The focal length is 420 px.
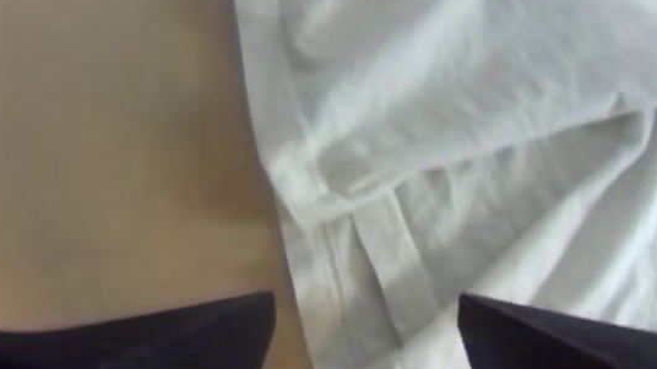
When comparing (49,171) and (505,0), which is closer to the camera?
(49,171)

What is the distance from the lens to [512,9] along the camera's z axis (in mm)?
206

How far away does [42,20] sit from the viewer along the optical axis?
7.63 inches

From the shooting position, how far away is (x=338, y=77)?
193 mm

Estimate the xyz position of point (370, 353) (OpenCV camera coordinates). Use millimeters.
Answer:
(17, 71, 168)

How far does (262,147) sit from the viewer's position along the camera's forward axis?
0.568ft

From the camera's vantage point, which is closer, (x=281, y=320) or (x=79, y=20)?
(x=281, y=320)

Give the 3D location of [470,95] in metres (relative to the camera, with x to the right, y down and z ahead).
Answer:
(0.067, -0.043, 0.192)

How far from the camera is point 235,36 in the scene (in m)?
0.20

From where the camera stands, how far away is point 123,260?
16.9 centimetres

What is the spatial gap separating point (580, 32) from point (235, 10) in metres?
0.19

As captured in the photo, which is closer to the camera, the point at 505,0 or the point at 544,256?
the point at 544,256

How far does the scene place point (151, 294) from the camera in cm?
16.6

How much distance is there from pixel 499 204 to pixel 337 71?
98 mm

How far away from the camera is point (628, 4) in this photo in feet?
0.67

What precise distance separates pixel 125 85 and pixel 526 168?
0.659ft

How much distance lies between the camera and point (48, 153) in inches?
6.95

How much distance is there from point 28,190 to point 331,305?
0.517 ft

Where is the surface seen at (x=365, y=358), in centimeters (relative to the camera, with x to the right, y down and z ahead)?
(1.5, 7.3, 16.7)

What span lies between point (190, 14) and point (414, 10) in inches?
4.63

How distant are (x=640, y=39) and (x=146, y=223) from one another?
0.949 ft
